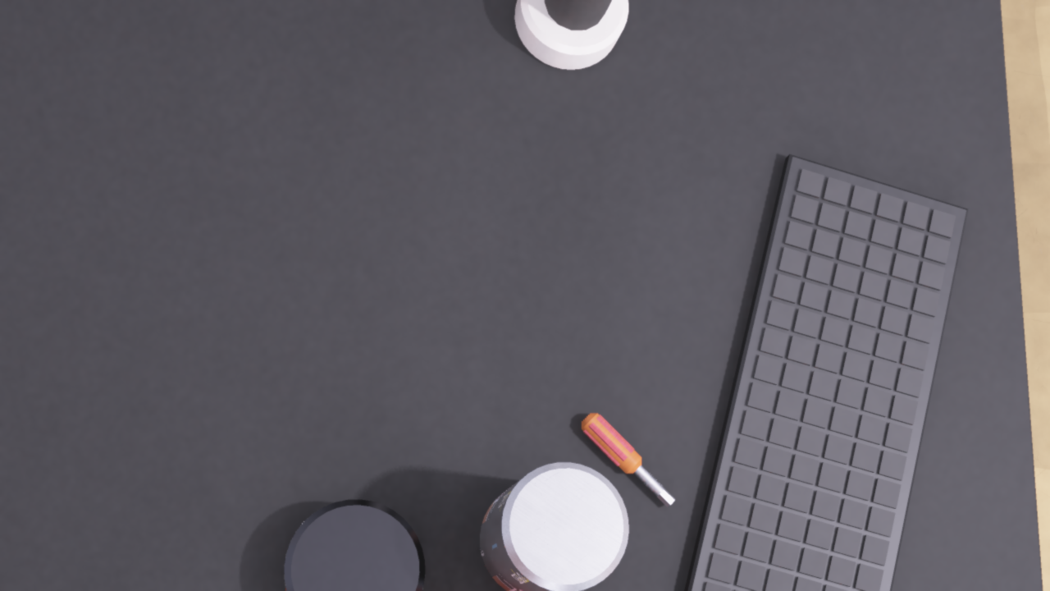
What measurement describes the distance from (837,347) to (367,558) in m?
0.341

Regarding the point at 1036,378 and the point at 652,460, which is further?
the point at 1036,378

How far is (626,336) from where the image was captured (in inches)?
42.90

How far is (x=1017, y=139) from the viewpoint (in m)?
1.992

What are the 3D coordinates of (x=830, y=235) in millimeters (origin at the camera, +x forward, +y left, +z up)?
(1109, -205, 40)

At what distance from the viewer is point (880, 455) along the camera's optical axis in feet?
3.554

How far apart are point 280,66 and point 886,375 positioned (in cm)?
44.9

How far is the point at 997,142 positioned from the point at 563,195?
1.030 ft

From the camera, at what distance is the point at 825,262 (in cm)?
110.4

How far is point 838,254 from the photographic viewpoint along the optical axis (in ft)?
3.642

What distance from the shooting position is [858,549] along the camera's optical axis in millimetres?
1064

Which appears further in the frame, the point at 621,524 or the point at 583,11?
the point at 583,11

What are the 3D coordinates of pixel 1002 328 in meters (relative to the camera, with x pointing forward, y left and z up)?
(1.131, -0.327, -0.023)

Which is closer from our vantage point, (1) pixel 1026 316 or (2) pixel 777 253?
(2) pixel 777 253

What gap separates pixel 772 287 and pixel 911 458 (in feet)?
0.473

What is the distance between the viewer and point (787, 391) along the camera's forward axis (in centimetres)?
108.3

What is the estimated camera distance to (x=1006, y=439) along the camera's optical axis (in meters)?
1.114
